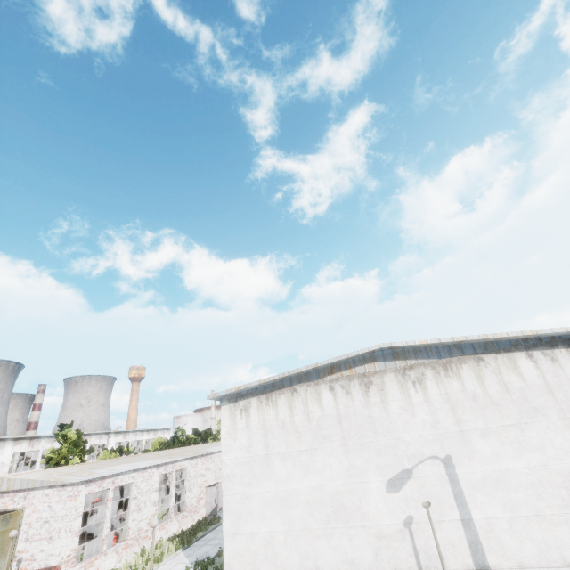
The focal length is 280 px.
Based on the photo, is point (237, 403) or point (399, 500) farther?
point (237, 403)

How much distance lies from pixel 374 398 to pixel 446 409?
276 centimetres

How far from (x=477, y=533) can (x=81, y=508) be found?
768 inches

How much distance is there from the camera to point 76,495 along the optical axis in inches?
626

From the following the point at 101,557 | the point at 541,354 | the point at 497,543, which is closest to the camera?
the point at 497,543

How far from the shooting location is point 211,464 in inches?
1120

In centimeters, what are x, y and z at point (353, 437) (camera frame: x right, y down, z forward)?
(286, 641, 1197)

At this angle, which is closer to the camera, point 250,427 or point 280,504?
point 280,504

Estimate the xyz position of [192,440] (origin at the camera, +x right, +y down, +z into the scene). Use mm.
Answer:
(-17375, 29294, 53719)

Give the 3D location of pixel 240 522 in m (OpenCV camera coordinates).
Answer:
(-1.85, 9.94, 11.94)

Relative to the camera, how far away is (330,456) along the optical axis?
11938 mm

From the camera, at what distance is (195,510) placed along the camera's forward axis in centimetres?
2467

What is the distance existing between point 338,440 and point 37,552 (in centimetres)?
1745

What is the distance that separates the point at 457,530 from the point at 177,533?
21025 mm

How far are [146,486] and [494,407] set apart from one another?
22593mm

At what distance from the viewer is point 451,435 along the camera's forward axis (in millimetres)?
11047

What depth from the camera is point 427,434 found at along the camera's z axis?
37.0ft

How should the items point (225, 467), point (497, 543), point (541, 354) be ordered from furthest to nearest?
1. point (225, 467)
2. point (541, 354)
3. point (497, 543)

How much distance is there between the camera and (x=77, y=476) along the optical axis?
57.4 ft

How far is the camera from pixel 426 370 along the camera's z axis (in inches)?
480

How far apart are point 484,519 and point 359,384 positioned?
5871mm

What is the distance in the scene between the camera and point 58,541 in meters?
15.0
